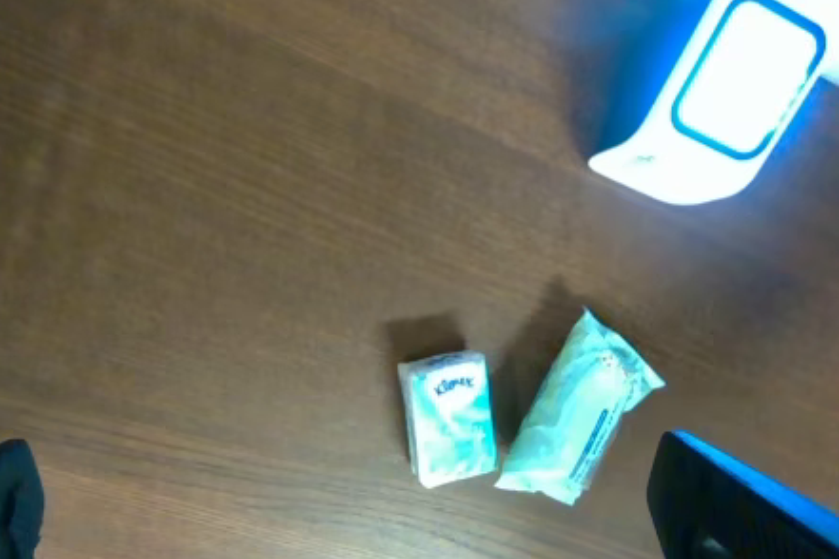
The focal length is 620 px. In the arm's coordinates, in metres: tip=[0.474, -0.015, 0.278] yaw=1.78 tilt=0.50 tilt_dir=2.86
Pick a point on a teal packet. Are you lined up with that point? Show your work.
Teal packet: at (444, 381)
Where the gripper would land: (230, 297)
Offset right in the picture ≈ 0.127 m
Offset up in the picture ≈ -0.051 m
Picture right, in the arm's axes = (cos(yaw), sin(yaw)) = (cos(1.78), sin(1.78)) = (-0.208, 0.978)
Picture up, in the arm's axes = (-sin(yaw), cos(yaw)) = (-0.978, -0.208)
Move = offset right * picture right + offset up * picture up = 0.127 * (-0.208, 0.978) + (-0.051) * (-0.978, -0.208) = (0.023, 0.135) m
New position = tip + move = (0.474, -0.015) + (0.023, 0.135) = (0.497, 0.120) m
Distance to move = sqrt(0.023^2 + 0.135^2) = 0.137 m
Lined up (within 0.02 m)? 0.137 >= 0.02, so no
